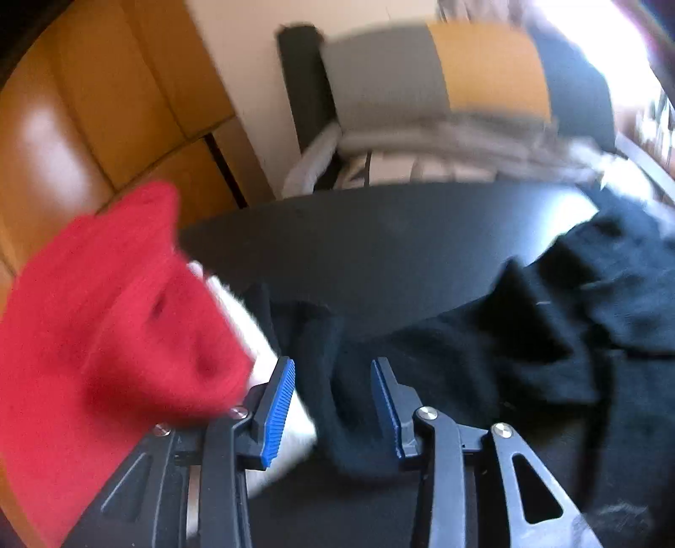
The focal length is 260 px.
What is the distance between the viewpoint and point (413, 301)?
0.228 meters

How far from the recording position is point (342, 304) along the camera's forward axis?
0.248 m

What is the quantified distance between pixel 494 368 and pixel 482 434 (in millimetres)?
118

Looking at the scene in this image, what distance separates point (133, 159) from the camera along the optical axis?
20.16 inches

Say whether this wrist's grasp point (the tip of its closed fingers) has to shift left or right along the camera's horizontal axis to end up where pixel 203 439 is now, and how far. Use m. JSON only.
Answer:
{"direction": "left", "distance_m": 0.041}

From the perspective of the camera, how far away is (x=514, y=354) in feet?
0.529

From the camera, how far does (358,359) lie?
206mm

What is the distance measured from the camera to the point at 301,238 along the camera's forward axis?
0.342 m

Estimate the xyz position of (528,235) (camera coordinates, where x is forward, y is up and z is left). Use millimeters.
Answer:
(233, 69, -227)

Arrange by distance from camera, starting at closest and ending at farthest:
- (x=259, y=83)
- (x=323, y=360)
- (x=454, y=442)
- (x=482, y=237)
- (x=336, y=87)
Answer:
(x=454, y=442) → (x=323, y=360) → (x=482, y=237) → (x=336, y=87) → (x=259, y=83)

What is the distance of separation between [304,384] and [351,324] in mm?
71

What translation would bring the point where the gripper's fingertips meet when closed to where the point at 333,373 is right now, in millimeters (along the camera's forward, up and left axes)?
(71, -28, -2)

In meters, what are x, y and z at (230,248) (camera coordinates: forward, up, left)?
(0.385, 0.073, 0.158)

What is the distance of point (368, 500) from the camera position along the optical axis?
13.4 centimetres

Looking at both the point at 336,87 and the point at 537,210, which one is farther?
the point at 336,87

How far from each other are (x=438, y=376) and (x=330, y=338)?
0.310ft

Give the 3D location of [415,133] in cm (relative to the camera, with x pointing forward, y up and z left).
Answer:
(59.6, 44.3, -23.1)

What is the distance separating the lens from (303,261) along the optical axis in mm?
308

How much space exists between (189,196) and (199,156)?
0.168 metres

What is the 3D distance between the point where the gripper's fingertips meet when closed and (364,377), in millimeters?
74

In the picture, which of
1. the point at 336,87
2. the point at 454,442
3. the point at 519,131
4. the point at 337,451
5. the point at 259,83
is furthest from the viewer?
the point at 259,83

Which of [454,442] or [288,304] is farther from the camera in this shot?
[288,304]

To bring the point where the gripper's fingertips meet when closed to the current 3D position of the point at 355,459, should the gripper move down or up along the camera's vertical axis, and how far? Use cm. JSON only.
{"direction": "down", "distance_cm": 7.8}

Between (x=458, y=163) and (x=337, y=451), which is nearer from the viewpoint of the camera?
(x=337, y=451)

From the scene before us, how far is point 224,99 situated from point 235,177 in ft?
1.287

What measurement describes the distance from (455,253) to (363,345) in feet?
0.452

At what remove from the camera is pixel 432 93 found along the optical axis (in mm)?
582
